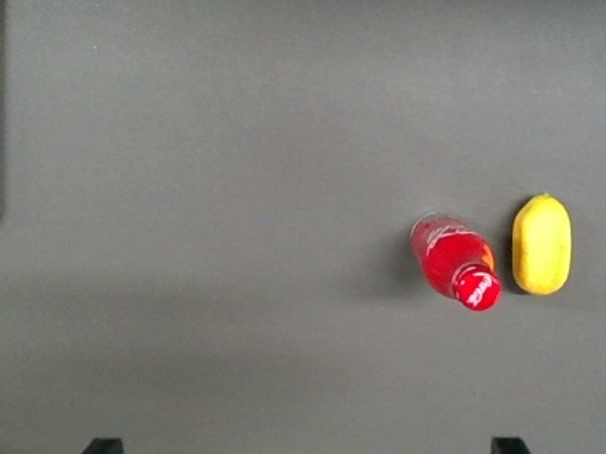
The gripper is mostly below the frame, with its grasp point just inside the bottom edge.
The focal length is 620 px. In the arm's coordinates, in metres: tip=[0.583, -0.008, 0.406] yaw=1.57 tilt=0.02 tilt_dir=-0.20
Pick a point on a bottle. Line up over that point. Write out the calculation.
Bottle: pixel (455, 256)
Spot straight below the gripper: (332, 230)
Offset right in the image ~ 0.086 m
Offset up in the image ~ 0.000 m
Image right, in the arm's axes = (cos(yaw), sin(yaw)) = (cos(1.57), sin(1.57)) = (0.001, 1.000)
Image up, in the arm's axes = (-sin(yaw), cos(yaw)) = (-1.000, 0.001)
Move = offset right * image right + offset up * image up = 0.086 * (0.001, 1.000) + 0.000 * (-1.000, 0.001) = (0.000, 0.086) m
Target = tip + move = (0.583, -0.008) + (0.000, 0.086) = (0.583, 0.078) m
Distance to move = sqrt(0.000**2 + 0.086**2) = 0.086 m
Already lined up (within 0.02 m)? 0.086 >= 0.02, so no
